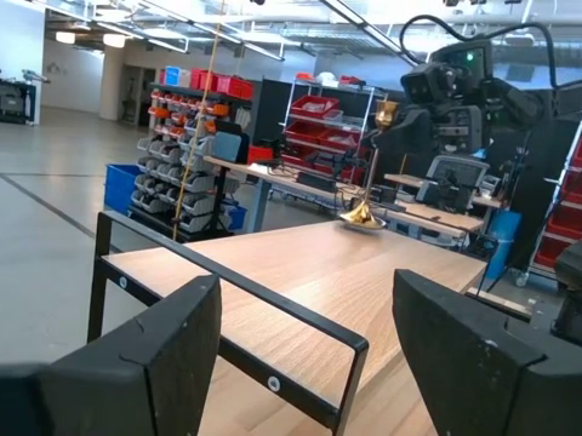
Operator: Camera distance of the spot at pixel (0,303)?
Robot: 1872 mm.
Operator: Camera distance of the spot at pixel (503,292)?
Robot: 3717 mm.
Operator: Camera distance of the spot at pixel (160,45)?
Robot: 5287 mm.
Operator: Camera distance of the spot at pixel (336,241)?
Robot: 456 mm.
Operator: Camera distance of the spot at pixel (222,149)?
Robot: 2799 mm.
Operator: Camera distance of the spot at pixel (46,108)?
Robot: 5992 mm.
